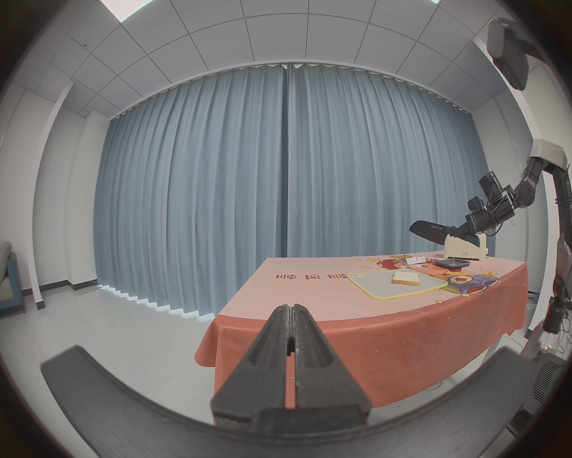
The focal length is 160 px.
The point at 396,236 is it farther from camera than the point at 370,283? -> yep
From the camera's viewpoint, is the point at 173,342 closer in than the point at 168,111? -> yep
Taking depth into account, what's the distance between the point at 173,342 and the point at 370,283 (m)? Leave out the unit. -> 1.45
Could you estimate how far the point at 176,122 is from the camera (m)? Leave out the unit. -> 1.34
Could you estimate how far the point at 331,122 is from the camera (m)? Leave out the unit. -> 1.28
